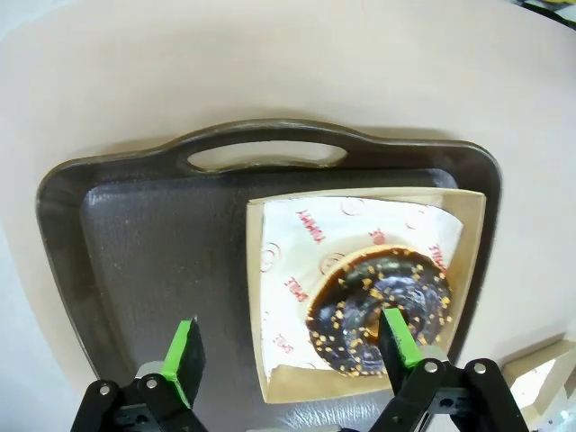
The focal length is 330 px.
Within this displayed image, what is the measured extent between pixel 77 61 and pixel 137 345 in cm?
20.7

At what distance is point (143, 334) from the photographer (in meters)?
0.219

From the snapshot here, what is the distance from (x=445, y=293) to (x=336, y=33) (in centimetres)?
16.4

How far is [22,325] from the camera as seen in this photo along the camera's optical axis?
21.9 centimetres

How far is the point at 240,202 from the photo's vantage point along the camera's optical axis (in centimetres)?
19.1

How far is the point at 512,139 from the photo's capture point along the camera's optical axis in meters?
0.188

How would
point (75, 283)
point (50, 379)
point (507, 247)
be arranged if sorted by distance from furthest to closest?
point (50, 379), point (507, 247), point (75, 283)

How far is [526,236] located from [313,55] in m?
0.215

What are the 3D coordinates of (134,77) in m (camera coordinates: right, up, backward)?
(-0.089, 0.083, -0.163)

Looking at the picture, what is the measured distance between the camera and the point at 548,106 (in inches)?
7.07

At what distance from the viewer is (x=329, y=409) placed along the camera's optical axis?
0.259 meters

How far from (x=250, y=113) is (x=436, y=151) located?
0.108 metres

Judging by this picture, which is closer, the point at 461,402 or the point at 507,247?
the point at 461,402

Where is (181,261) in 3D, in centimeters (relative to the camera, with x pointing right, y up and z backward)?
(-6.8, -2.6, -20.1)

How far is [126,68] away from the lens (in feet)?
0.528

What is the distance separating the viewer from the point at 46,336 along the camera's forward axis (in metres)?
0.223

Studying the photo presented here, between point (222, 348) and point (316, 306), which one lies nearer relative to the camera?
point (316, 306)

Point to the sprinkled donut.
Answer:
(378,310)

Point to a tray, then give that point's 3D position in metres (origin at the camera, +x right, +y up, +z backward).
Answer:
[136, 271], at (-0.101, -0.034, -0.201)
